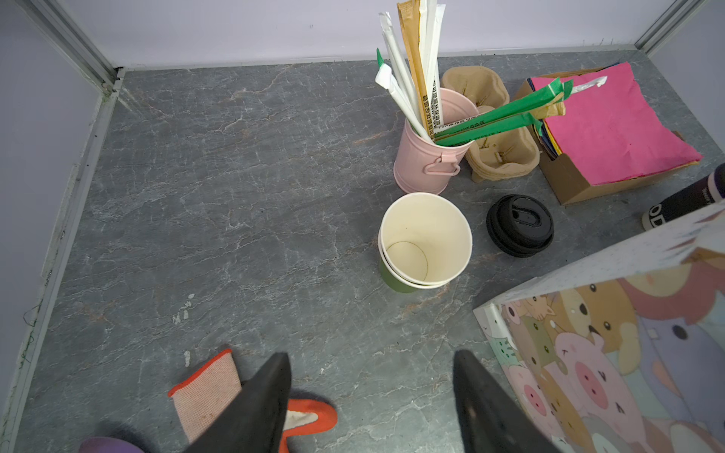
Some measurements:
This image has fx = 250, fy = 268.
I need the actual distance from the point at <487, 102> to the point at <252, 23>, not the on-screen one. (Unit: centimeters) about 44.6 centimeters
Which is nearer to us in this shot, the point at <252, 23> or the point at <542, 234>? the point at <542, 234>
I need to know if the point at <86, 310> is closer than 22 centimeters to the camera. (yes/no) no
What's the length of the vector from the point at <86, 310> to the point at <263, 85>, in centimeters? about 41.0 centimeters
